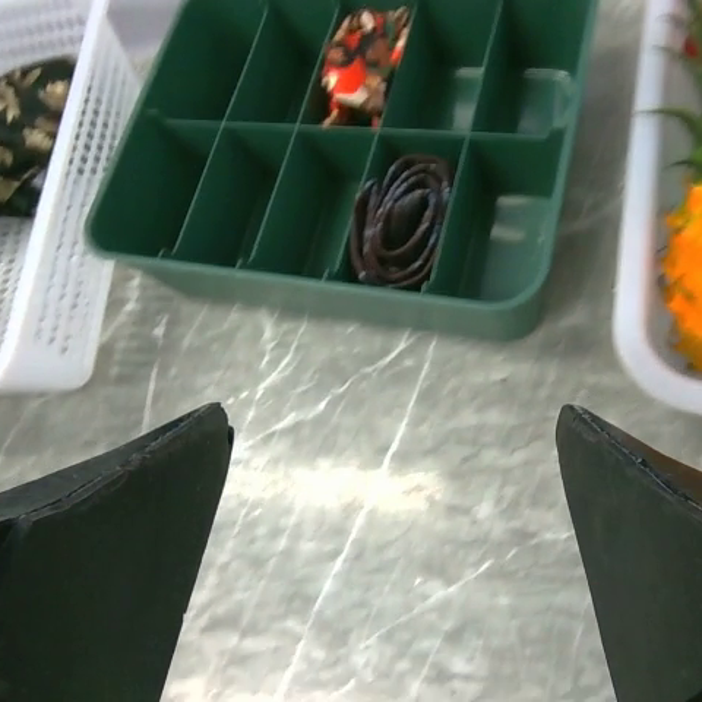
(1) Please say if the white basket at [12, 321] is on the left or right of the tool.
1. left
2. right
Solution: 1.
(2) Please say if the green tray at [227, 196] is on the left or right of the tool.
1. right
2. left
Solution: 2.
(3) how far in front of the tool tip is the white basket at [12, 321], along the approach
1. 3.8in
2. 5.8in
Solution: 2.
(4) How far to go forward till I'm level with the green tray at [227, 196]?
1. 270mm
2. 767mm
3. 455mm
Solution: 1.
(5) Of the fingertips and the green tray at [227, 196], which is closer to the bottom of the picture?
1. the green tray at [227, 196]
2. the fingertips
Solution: 2.
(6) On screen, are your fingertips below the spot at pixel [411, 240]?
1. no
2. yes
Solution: 2.
